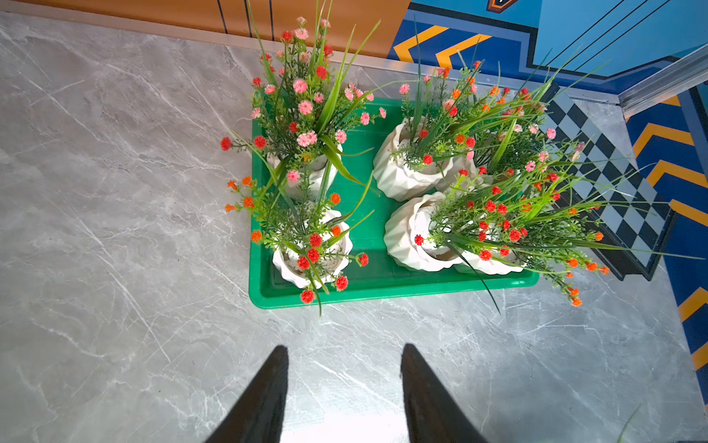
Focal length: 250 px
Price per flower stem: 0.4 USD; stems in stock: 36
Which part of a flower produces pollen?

The anther, at the tip of the stamen, produces pollen.

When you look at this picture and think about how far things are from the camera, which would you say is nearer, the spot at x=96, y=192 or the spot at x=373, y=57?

The spot at x=96, y=192 is nearer the lens.

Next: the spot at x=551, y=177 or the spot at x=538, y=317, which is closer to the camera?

It's the spot at x=551, y=177.

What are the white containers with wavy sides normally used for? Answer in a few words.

Holding plants or flowers

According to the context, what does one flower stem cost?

One flower stem costs 0.4 USD.

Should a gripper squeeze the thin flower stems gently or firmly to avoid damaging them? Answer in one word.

Gently

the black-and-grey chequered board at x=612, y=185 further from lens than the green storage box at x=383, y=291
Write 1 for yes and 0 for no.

1

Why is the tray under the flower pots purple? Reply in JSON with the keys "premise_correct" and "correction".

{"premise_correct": false, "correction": "The tray under the flower pots is green, not purple."}

